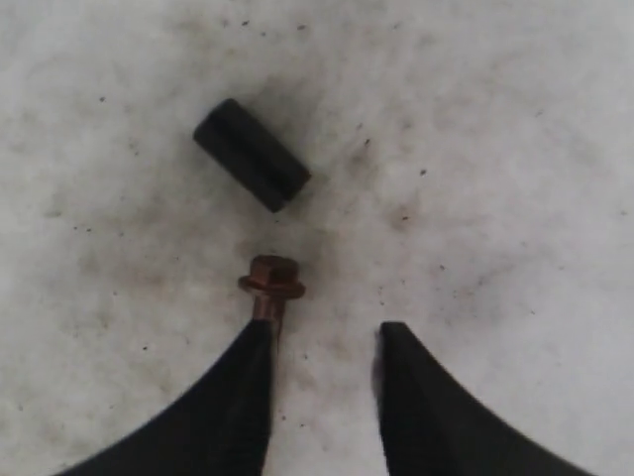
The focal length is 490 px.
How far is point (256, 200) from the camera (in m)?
0.157
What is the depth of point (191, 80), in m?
0.153
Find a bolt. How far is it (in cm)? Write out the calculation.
Location: (271, 282)
Opposite edges: (254, 308), (290, 260)
Size in pixels = √((290 - 254)² + (308 - 260)²) = 60 px
Real size ≈ 1.9 cm
Depth = focal length · real size / size in pixels = 490 · 1.9 / 60 = 15.5 cm
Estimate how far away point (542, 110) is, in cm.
17.1
